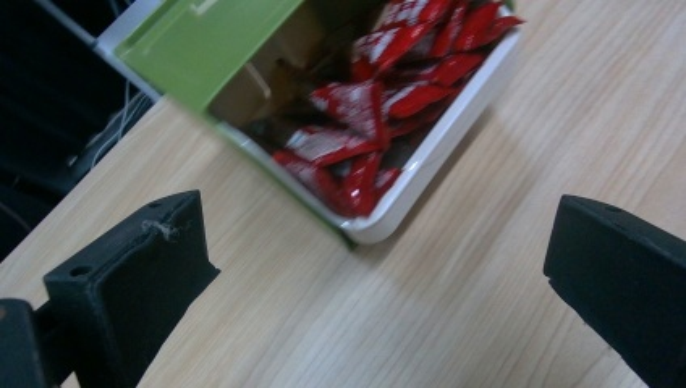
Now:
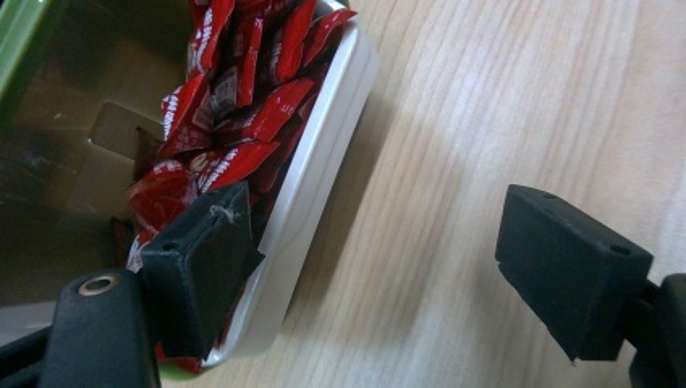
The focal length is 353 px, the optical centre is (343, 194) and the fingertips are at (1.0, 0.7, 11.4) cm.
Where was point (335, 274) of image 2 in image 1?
[418, 216]
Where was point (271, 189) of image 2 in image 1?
[432, 121]
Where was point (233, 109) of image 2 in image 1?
[418, 58]
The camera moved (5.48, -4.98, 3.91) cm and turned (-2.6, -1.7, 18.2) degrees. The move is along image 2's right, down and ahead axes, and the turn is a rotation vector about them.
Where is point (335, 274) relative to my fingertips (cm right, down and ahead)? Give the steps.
In image 1: (418, 216)
Lens distortion: small
Corrected for the turn = (418, 216) rotated by (2.6, 1.7, -18.2) degrees = (429, 174)
Shift in y = 174 - 274 = -100 px
Pixels from centre = 174 - 194 = -20 px
Depth = (focal length × move down - pixels from centre × move ahead) / shift = (353 × (-4.98) - (-20) × 3.91) / (-100) = (-1757.94 - (-78.2)) / (-100) = -1679.74 / (-100) = 16.8 cm
Right of the camera = (x - centre x) × depth / focal length = (335 - 343) × 16.8 / 353 = -0.4 cm
Down from the camera = (y - centre y) × depth / focal length = (274 - 194) × 16.8 / 353 = 3.8 cm
Offset = (right, down, depth) - fingertips = (-0.4, 3.8, 16.8) - (1.0, 0.7, 11.4) = (-1.4, 3.1, 5.4) cm
Would closing now pinch that exact spot? no
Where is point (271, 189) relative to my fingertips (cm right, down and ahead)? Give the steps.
In image 1: (432, 121)
Lens distortion: small
Corrected for the turn = (432, 121) rotated by (2.6, 1.7, -18.2) degrees = (414, 77)
Shift in x = 414 - 271 = 143 px
Pixels from centre = 414 - 343 = 71 px
Depth = (focal length × move right - pixels from centre × move ahead) / shift = (353 × 5.48 - 71 × 3.91) / 143 = (1934.44 - 277.61) / 143 = 1656.83 / 143 = 11.6 cm
Right of the camera = (x - centre x) × depth / focal length = (271 - 343) × 11.6 / 353 = -2.4 cm
Down from the camera = (y - centre y) × depth / focal length = (189 - 194) × 11.6 / 353 = -0.2 cm
Offset = (right, down, depth) - fingertips = (-2.4, -0.2, 11.6) - (1.0, 0.7, 11.4) = (-3.4, -0.9, 0.2) cm
Would closing now pinch that exact spot? maybe
